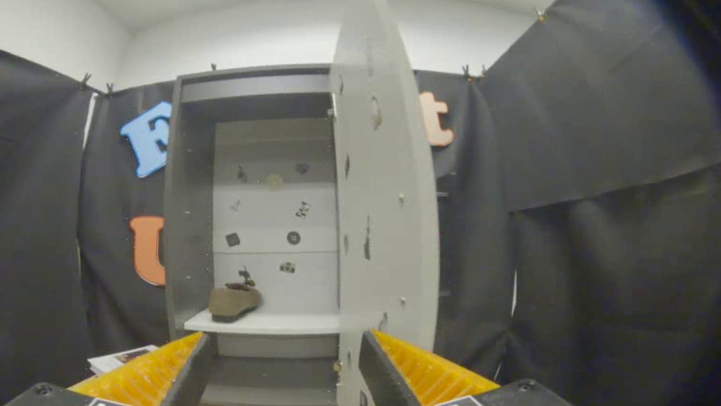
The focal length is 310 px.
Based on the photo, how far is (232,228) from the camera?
816 millimetres

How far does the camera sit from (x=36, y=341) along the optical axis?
524 millimetres

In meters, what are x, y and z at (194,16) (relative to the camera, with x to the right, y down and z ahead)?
(-1.086, -1.659, 1.673)

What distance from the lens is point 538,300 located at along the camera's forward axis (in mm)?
983

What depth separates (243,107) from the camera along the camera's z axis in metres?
0.709

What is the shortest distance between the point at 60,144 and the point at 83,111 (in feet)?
0.837

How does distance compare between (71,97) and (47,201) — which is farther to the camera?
(71,97)

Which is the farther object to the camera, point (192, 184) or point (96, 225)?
point (96, 225)

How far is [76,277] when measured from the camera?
81.2cm

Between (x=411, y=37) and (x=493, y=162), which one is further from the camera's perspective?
(x=411, y=37)

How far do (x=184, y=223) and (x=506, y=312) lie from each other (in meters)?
1.235

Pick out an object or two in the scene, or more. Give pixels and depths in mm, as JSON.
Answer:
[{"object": "cabinet", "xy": [269, 251], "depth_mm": 821}]

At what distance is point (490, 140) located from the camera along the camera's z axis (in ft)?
4.148

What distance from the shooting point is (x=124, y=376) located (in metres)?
0.071

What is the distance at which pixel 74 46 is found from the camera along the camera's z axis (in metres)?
1.058

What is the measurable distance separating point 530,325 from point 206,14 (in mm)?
2822

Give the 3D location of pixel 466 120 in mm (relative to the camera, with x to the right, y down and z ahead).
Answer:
(486, -410, 1273)

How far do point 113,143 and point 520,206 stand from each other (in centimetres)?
174.3
